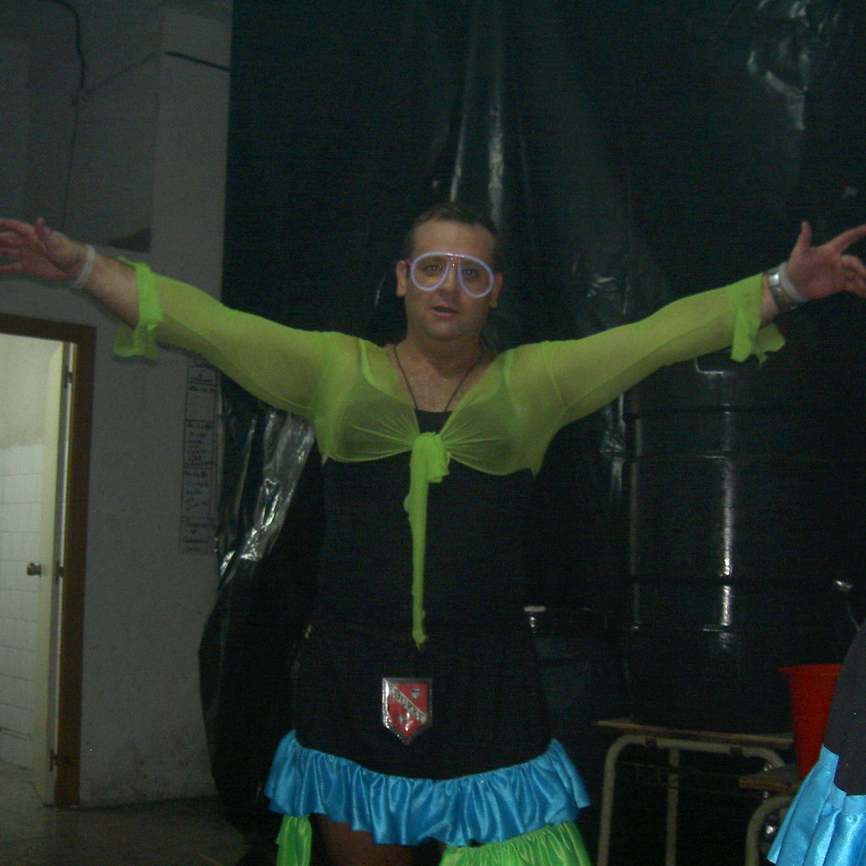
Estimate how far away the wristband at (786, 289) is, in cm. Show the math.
Edge pixels: (772, 267), (794, 309)
Physical size: about 7.9 cm
Apparent size = sqrt((794 - 772)^2 + (309 - 267)^2) = 47 px
Focal length: about 1300 px
Depth = focal length * physical size / apparent size = 1300 * 7.9 / 47 = 218.5 cm
